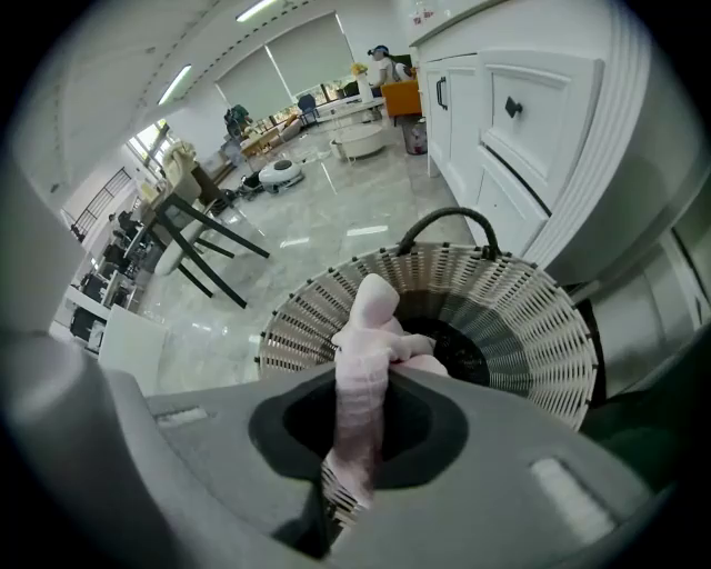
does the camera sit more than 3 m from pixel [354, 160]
No.

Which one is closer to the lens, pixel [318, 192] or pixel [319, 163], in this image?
Pixel [318, 192].

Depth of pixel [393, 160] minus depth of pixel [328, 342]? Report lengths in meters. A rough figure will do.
About 0.9 m.

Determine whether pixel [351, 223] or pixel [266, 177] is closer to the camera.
Pixel [351, 223].

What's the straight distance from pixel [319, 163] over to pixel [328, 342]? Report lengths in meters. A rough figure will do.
About 1.9 m.

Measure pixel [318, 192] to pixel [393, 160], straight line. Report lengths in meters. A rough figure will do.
About 0.7 m.

